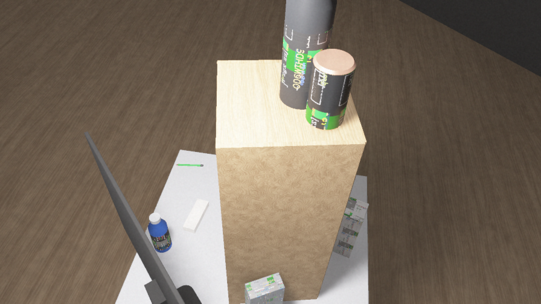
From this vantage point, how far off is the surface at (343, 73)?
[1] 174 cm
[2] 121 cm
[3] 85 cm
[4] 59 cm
4
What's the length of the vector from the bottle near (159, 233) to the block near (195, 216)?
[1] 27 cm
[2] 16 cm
2
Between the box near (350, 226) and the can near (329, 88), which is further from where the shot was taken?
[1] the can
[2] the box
2
